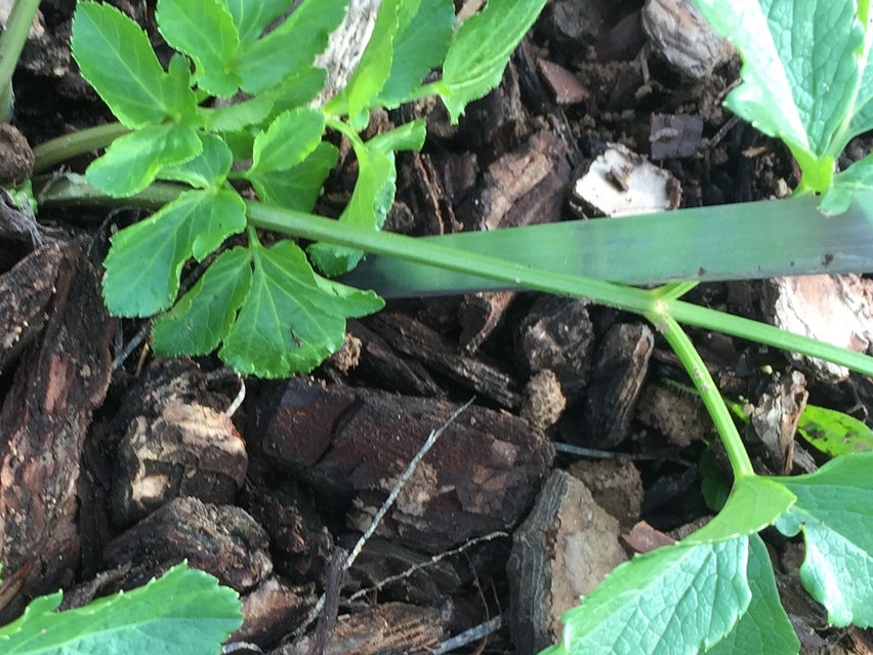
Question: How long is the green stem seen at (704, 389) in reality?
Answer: 0.035 metres

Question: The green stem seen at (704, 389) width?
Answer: 0.003 metres

